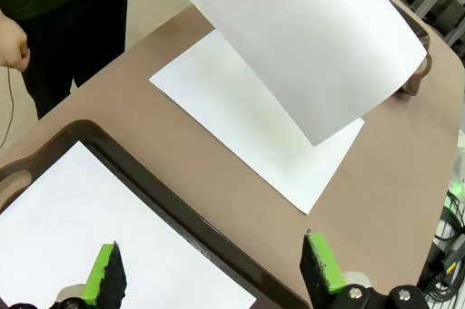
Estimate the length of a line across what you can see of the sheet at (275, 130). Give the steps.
Physical size ≈ 30.0 cm
Opposite edges: (169, 64), (336, 168)
Apparent size = √((336 − 169)² + (168 − 64)²) = 197 px
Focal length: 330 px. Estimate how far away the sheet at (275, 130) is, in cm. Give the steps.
Distance from the camera = focal length × physical size / apparent size = 330 × 30.0 / 197 = 50.3 cm
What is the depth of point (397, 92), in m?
0.575
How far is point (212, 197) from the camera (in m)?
0.415
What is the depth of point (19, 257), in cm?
33.0
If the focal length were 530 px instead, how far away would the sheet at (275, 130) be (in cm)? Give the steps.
Distance from the camera = focal length × physical size / apparent size = 530 × 30.0 / 197 = 80.7 cm
